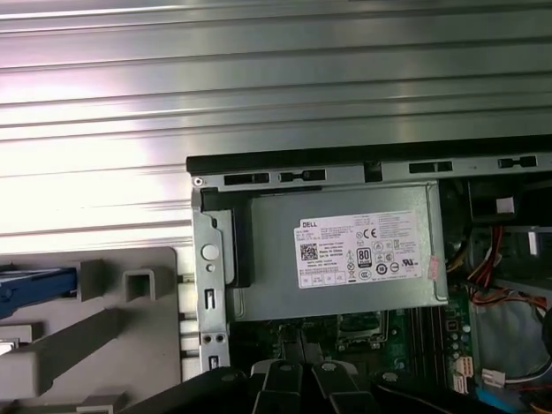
I'd like to know which is nearer the camera: the spot at pixel <48, 279> or the grey fixture @ <109, 326>.
(1) the grey fixture @ <109, 326>
(2) the spot at pixel <48, 279>
Answer:
(2)
What's the z-distance of the spot at pixel <50, 208> from the camera?
(1) 14.6 in
(2) 30.7 in
Answer:
(1)
How much distance separates the camera from the disk @ <33, 289>?
(1) 63.2 in
(2) 19.1 in
(3) 34.7 in
(4) 10.5 in
Answer:
(4)
